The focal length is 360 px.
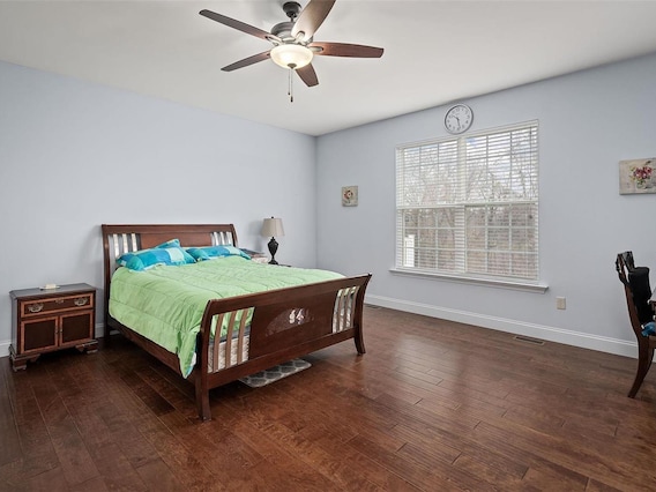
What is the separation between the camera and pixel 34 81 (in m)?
3.47

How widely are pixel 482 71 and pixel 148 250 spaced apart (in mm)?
3878

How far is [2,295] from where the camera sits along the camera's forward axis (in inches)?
132

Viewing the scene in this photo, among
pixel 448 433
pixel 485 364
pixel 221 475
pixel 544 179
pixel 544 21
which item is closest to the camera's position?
pixel 221 475

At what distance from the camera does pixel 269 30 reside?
2.81 metres

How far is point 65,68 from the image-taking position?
3466mm

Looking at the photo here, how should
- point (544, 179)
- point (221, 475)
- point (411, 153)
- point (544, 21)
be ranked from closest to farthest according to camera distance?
point (221, 475), point (544, 21), point (544, 179), point (411, 153)

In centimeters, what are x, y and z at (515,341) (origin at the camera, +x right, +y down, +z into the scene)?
(194, 98, 380)

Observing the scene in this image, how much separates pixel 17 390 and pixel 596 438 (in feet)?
12.7

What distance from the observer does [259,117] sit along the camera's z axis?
5091 millimetres

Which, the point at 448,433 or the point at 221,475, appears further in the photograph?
the point at 448,433

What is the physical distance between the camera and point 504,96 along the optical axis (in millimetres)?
4063

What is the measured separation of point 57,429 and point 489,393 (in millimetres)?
2831

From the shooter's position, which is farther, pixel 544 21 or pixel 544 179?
pixel 544 179

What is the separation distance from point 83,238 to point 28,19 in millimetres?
2013

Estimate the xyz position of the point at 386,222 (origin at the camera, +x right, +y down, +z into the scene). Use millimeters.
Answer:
(838, -340, 5264)

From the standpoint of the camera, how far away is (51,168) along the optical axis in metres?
3.59

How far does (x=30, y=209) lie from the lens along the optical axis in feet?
11.4

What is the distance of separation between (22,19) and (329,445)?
3607mm

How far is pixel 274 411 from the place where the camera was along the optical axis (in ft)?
7.87

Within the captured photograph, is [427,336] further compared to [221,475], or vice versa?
[427,336]

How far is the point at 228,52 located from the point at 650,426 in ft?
13.2

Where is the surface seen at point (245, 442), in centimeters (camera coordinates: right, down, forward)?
(-47, 111, 206)
